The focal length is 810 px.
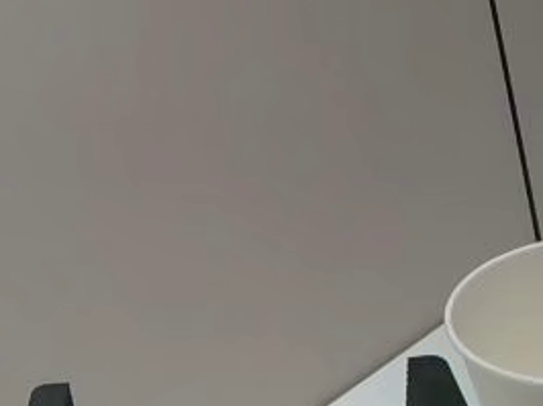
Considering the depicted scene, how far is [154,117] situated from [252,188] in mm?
64

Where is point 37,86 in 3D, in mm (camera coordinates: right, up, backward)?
(-96, 48, -321)

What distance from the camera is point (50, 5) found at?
318 mm

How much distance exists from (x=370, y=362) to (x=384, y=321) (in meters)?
0.023

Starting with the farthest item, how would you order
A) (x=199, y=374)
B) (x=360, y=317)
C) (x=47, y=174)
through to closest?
(x=360, y=317), (x=199, y=374), (x=47, y=174)

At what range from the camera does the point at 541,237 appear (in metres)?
0.517

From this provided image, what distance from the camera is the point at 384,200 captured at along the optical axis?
1.439 ft

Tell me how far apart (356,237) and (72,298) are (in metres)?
0.157

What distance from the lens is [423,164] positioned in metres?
0.451

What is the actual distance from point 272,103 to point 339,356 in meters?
0.143

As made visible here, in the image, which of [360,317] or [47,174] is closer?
[47,174]

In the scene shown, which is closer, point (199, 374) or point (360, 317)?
point (199, 374)

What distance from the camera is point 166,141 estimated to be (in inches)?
14.14

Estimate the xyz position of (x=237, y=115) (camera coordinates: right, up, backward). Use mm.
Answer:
(-16, 42, -378)

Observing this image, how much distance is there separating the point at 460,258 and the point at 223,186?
0.169 metres

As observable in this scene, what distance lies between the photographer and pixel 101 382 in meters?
0.361

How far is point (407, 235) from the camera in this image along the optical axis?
0.453 meters

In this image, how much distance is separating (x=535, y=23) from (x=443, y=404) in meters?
0.379

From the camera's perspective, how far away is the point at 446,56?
44.7 cm

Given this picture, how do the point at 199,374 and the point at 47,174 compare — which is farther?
the point at 199,374

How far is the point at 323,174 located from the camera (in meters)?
0.413

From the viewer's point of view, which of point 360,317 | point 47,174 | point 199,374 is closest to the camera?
point 47,174

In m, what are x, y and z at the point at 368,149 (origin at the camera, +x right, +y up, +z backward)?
(0.050, 0.028, -0.427)
